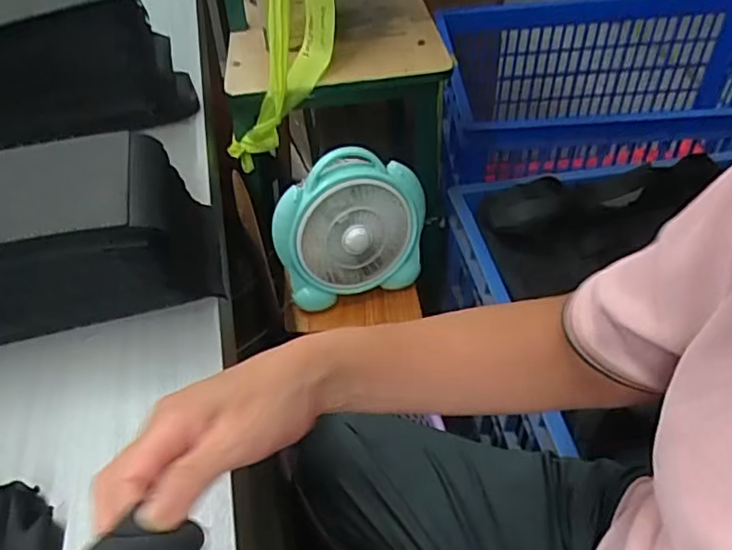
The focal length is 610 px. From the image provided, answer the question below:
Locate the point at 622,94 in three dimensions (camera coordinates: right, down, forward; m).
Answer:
(0.720, -0.506, 1.861)

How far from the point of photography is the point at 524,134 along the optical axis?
4.213 feet

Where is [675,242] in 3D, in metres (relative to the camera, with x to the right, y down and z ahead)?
(0.157, -0.016, 0.333)

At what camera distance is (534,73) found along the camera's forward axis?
1832 millimetres

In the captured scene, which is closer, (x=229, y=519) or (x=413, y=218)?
(x=229, y=519)

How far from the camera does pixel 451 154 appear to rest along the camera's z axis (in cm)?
145.5

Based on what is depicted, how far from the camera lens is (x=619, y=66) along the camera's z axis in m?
1.806

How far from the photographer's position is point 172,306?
22.93 inches

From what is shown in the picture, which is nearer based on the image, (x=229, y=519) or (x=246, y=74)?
(x=229, y=519)

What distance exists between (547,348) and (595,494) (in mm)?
197

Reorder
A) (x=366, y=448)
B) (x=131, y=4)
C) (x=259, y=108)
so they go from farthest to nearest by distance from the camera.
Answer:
1. (x=259, y=108)
2. (x=131, y=4)
3. (x=366, y=448)

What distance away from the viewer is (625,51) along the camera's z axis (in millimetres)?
1776

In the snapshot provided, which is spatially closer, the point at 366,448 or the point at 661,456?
the point at 661,456

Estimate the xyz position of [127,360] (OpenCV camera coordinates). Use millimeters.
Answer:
(-216, 77, 527)

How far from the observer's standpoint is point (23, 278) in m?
0.512

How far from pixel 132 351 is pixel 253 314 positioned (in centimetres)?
58.8

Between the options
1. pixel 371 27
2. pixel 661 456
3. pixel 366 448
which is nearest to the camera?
pixel 661 456

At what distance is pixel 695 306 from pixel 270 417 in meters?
0.215

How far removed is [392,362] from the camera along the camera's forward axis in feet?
1.204

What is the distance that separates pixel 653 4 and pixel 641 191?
0.955m

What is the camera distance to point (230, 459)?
30.2 cm

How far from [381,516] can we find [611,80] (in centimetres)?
162.8

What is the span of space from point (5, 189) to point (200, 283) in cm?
20.0
